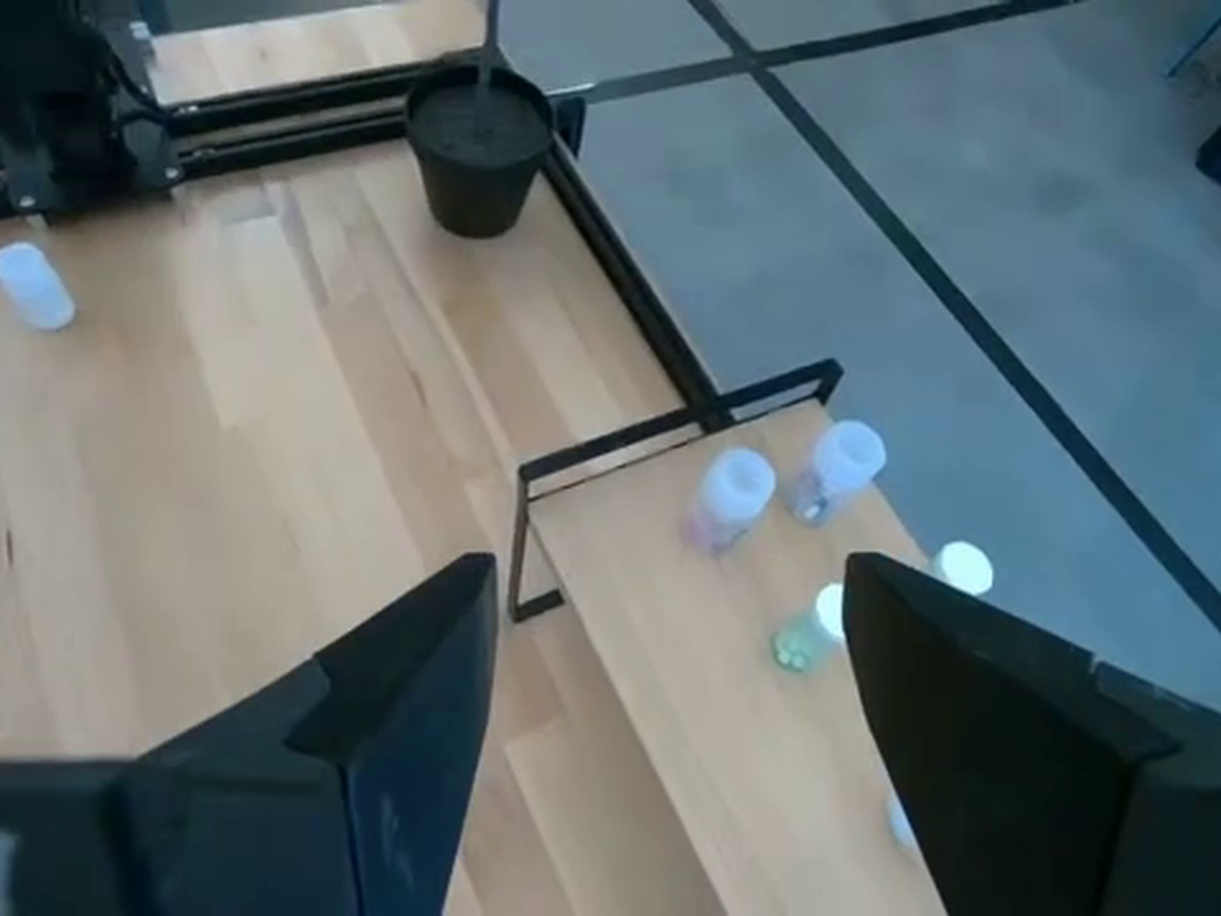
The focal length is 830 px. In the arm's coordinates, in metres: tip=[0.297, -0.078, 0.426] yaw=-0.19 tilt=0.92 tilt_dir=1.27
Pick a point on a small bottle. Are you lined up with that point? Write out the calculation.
Small bottle: pixel (848, 454)
Going straight down, the gripper lands at: (496, 877)
Error right in the picture ≈ 0.157 m
Error up in the picture ≈ 0.178 m
Picture right, in the arm's axes = (cos(yaw), sin(yaw)) = (cos(-0.19), sin(-0.19)) = (0.982, -0.189)
Picture up, in the arm's axes = (-sin(yaw), cos(yaw)) = (0.189, 0.982)
Move = error right × picture right + error up × picture up = 0.157 × (0.982, -0.189) + 0.178 × (0.189, 0.982) = (0.188, 0.145) m
New position = tip + move = (0.297, -0.078) + (0.188, 0.145) = (0.485, 0.067) m
Distance to move = √(0.188² + 0.145²) = 0.237 m
Lined up (within 0.02 m)? 0.237 ≥ 0.02, so no
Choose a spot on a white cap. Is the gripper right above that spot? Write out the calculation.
White cap: pixel (960, 555)
Going straight down, the gripper lands at: (496, 877)
Error right in the picture ≈ 0.205 m
Error up in the picture ≈ 0.124 m
Picture right, in the arm's axes = (cos(yaw), sin(yaw)) = (cos(-0.19), sin(-0.19)) = (0.982, -0.189)
Picture up, in the arm's axes = (-sin(yaw), cos(yaw)) = (0.189, 0.982)
Move = error right × picture right + error up × picture up = 0.205 × (0.982, -0.189) + 0.124 × (0.189, 0.982) = (0.225, 0.083) m
New position = tip + move = (0.297, -0.078) + (0.225, 0.083) = (0.522, 0.005) m
Distance to move = √(0.225² + 0.083²) = 0.240 m
Lined up (within 0.02 m)? 0.240 ≥ 0.02, so no
